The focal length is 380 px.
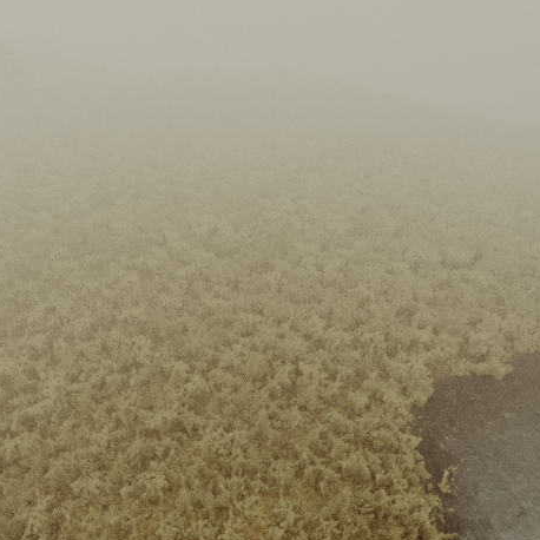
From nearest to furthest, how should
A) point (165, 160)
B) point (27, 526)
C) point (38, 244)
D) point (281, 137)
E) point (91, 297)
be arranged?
point (27, 526), point (91, 297), point (38, 244), point (165, 160), point (281, 137)

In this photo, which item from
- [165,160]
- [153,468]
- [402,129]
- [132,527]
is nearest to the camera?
[132,527]

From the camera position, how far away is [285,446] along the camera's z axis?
268 inches

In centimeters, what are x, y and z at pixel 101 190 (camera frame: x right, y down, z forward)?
(-669, -316, 1447)

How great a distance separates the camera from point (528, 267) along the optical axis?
38.6ft

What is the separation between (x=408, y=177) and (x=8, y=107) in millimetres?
23212

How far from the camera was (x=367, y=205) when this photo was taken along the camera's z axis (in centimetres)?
1468

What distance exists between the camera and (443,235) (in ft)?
41.9

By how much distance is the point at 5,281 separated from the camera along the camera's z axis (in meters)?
9.22

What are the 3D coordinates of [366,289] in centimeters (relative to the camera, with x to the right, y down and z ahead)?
(255, 52, 1040)

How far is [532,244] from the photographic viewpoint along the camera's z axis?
1323 cm

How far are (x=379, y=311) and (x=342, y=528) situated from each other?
4.96 m

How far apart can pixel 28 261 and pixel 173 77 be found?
90.4 ft

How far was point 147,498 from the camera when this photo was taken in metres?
5.84

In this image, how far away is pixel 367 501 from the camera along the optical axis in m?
6.08

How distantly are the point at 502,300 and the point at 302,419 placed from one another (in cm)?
703

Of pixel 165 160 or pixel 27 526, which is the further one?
pixel 165 160

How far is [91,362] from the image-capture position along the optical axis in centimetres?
758

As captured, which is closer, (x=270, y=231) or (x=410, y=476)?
(x=410, y=476)

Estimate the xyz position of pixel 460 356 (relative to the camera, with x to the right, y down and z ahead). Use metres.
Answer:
(4.35, 1.99, 9.08)

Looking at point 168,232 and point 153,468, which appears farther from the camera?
point 168,232

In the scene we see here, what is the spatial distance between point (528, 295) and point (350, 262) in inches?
188
